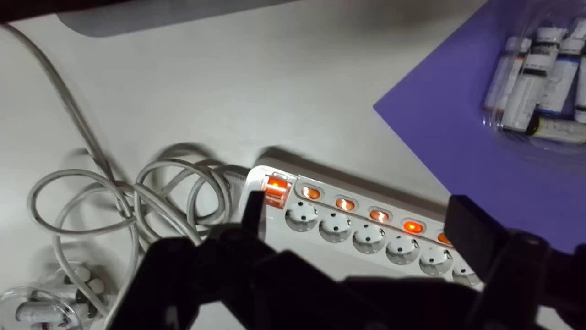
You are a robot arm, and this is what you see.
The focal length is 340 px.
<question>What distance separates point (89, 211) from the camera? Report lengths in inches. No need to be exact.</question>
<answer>18 inches</answer>
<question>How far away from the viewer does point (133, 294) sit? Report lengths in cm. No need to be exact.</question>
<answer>9 centimeters</answer>
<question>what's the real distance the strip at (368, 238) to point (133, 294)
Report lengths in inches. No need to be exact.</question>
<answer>14 inches</answer>
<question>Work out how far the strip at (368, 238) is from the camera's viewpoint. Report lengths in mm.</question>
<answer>410 millimeters</answer>
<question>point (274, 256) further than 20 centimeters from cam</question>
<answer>no</answer>
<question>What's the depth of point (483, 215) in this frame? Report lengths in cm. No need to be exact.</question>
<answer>14 centimeters</answer>
